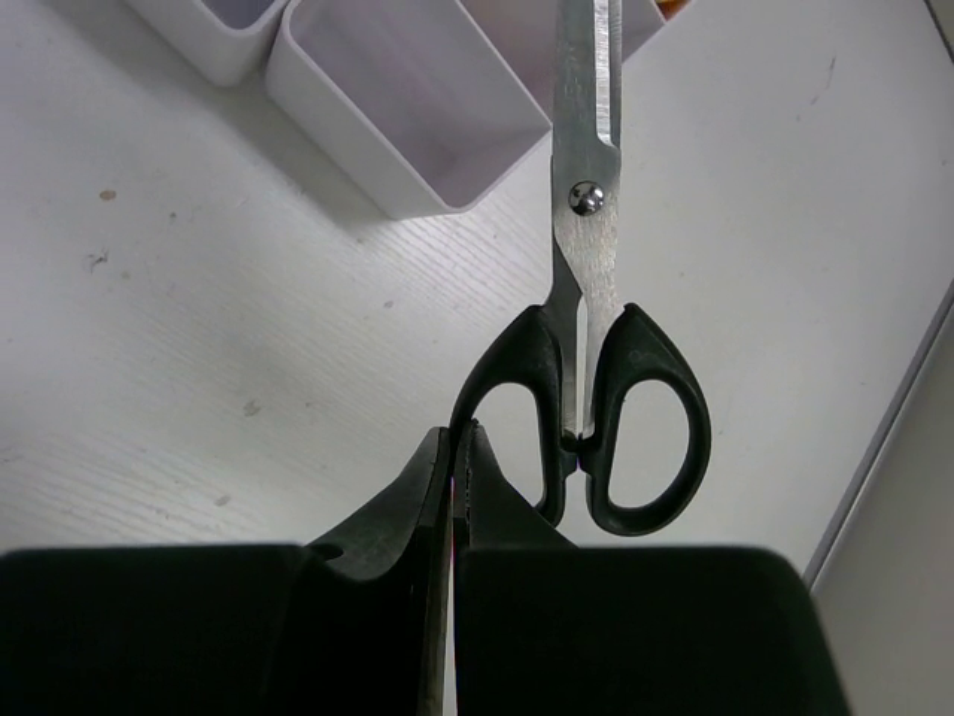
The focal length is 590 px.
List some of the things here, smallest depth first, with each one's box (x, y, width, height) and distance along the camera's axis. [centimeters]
1. white plastic container: [127, 0, 161, 87]; 19.9 cm
2. white plastic container: [267, 0, 396, 219]; 26.9 cm

